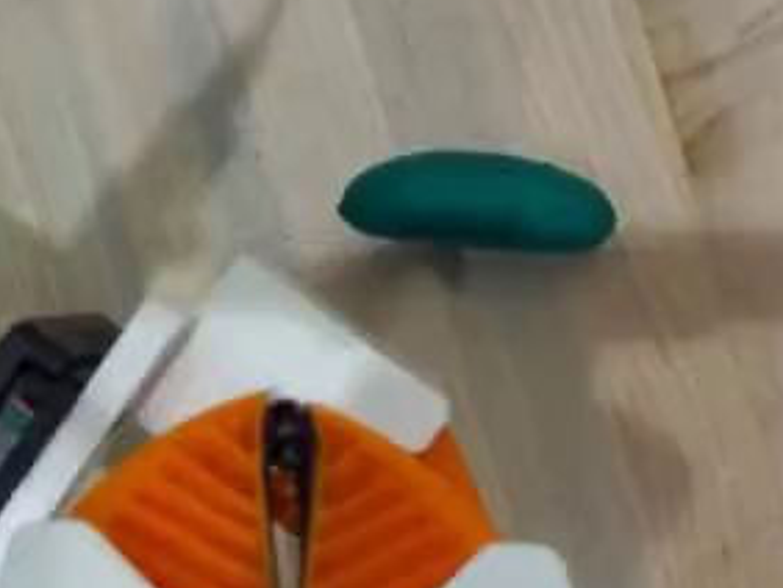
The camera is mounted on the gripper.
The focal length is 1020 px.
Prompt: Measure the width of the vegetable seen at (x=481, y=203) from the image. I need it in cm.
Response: 3.2

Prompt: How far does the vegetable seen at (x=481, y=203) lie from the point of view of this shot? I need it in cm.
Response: 33.5

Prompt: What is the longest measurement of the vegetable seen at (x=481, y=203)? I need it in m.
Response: 0.090

